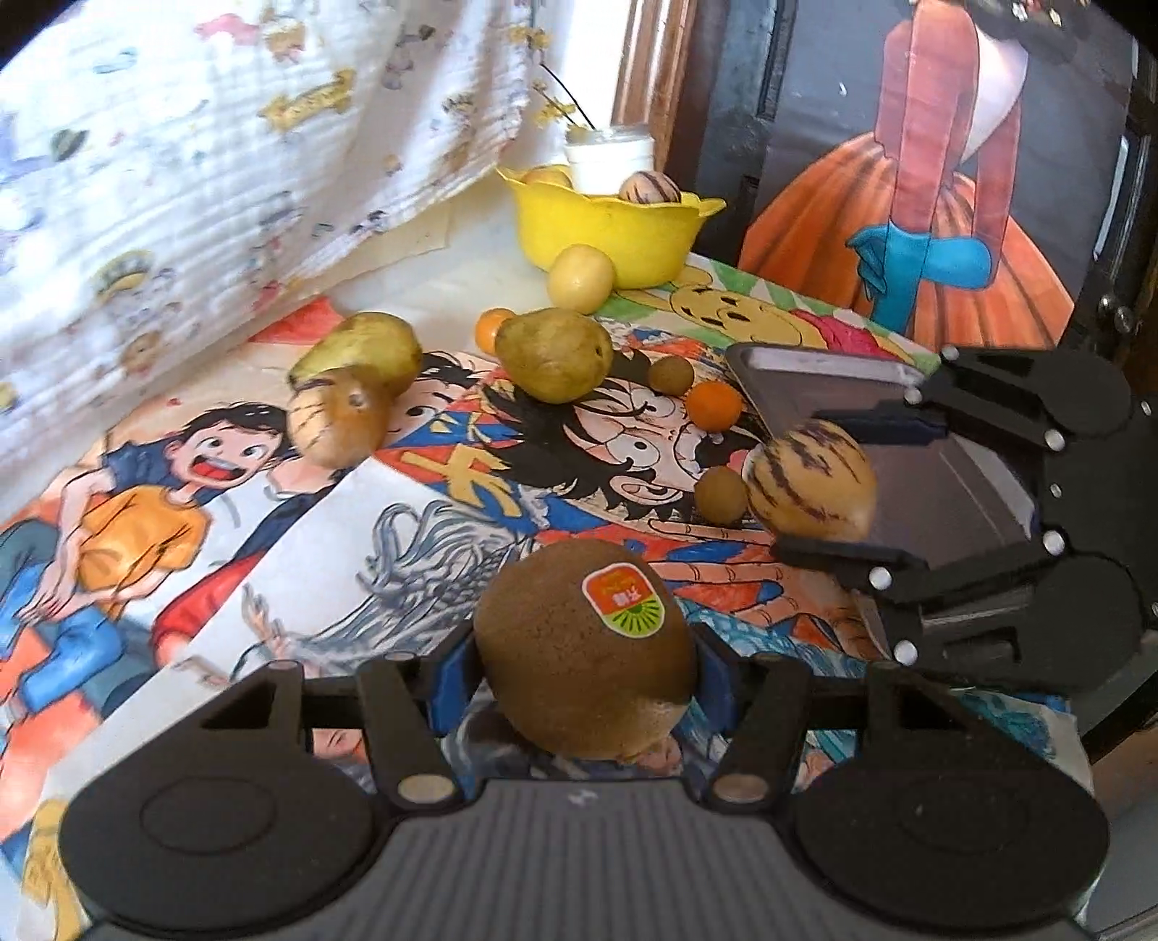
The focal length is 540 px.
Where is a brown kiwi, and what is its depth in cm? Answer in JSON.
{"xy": [577, 688], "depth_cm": 11.5}
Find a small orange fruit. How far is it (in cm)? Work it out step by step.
Position in the image: (713, 403)
Opposite edges: (694, 386), (733, 425)
Apparent size = √((733 − 694)² + (425 − 386)²) = 55 px
True size ≈ 3.3 cm
Depth = focal length × true size ÷ apparent size = 540 × 3.3 ÷ 55 = 32.4 cm
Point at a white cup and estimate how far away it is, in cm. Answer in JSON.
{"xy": [601, 158], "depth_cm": 39.7}
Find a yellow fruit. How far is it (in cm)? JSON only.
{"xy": [580, 279], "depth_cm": 39.9}
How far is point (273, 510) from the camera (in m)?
0.211
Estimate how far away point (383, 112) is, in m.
0.285
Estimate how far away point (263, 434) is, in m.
0.252
